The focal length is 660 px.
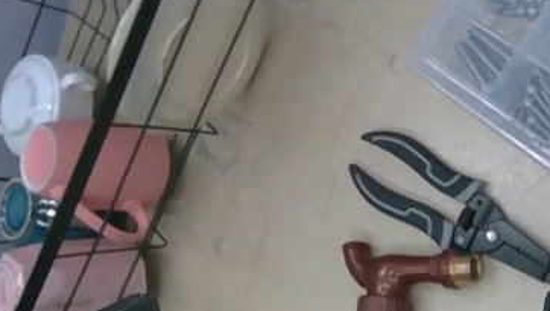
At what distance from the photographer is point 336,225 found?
51.9 centimetres

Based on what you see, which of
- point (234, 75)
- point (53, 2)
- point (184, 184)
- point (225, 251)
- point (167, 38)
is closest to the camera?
point (167, 38)

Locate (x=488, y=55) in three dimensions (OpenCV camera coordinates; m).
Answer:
(0.137, -0.064, 0.409)

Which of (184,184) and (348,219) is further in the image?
(184,184)

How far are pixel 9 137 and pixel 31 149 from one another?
16.8 centimetres

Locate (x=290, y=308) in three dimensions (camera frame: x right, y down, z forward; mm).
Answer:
(15, 125, 543)

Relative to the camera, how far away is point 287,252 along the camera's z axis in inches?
21.65

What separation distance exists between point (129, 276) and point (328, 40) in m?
0.273

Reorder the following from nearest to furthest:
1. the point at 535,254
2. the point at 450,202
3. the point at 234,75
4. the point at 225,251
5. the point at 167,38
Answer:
1. the point at 535,254
2. the point at 450,202
3. the point at 167,38
4. the point at 234,75
5. the point at 225,251

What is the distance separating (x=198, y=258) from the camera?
2.041ft

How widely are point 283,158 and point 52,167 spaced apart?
18.6 centimetres

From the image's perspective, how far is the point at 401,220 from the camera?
468 millimetres

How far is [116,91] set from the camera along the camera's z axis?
47.5 centimetres

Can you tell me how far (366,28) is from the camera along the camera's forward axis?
51.5 centimetres

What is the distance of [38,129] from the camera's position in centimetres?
57.9

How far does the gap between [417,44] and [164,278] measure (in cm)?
35.0

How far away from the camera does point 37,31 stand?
816 millimetres

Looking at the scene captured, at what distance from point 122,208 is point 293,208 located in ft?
0.528

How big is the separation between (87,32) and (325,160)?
377 millimetres

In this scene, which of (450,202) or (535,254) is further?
(450,202)

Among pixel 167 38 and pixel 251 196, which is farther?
pixel 251 196

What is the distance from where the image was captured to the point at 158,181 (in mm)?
616

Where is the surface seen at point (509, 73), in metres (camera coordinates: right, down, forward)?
(0.148, -0.052, 0.399)
